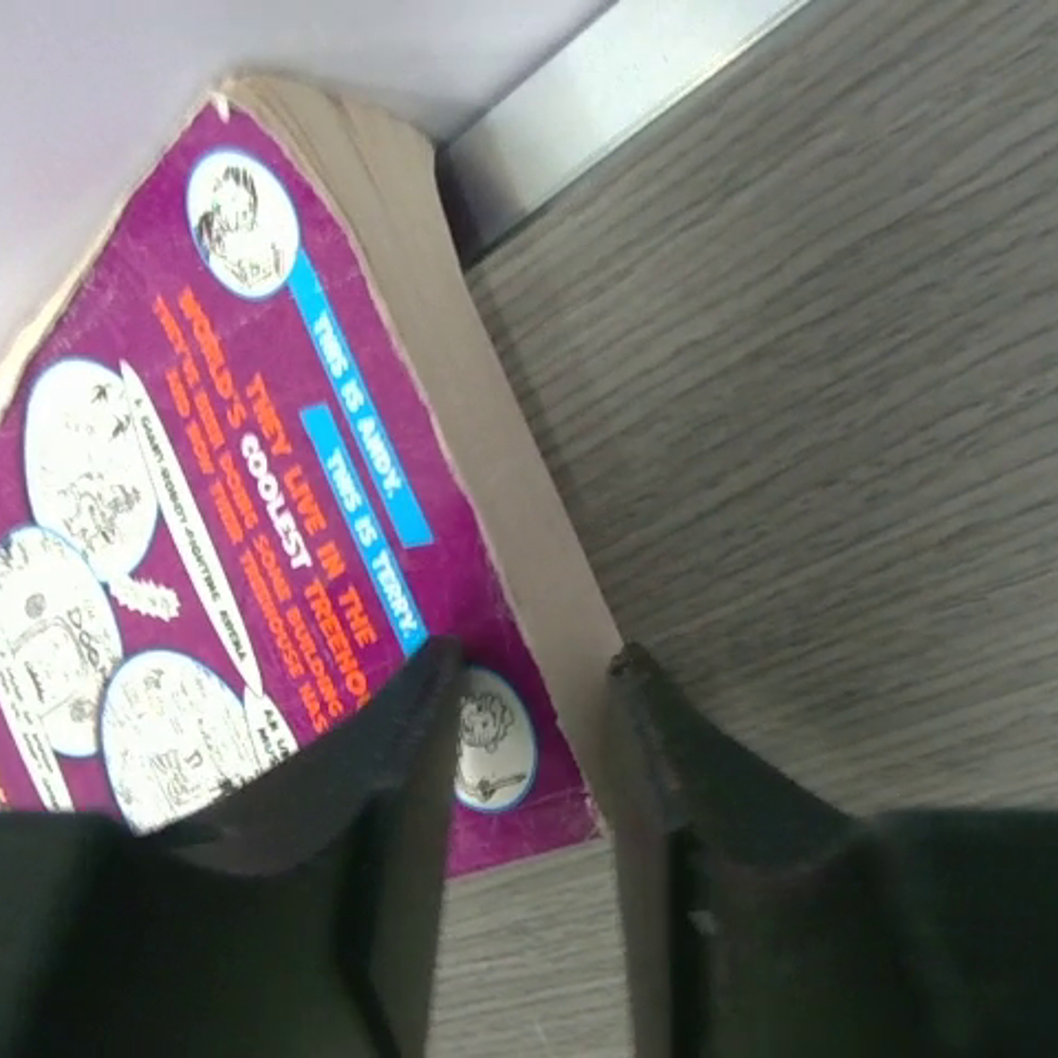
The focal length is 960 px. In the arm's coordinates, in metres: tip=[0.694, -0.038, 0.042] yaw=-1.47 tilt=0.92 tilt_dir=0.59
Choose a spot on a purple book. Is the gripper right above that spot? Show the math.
Purple book: at (155, 567)
Spot straight below the gripper: (531, 656)
Offset right in the picture ≈ -0.070 m
Offset up in the picture ≈ 0.011 m
Picture right, in the arm's axes = (cos(yaw), sin(yaw)) = (cos(-1.47), sin(-1.47)) = (0.101, -0.995)
Picture up, in the arm's axes = (-sin(yaw), cos(yaw)) = (0.995, 0.101)
Move = offset right × picture right + offset up × picture up = -0.070 × (0.101, -0.995) + 0.011 × (0.995, 0.101) = (0.004, 0.071) m
Target = tip + move = (0.694, -0.038) + (0.004, 0.071) = (0.698, 0.033) m
Distance to move = √(0.004² + 0.071²) = 0.071 m
Lined up (within 0.02 m)? 0.071 ≥ 0.02, so no
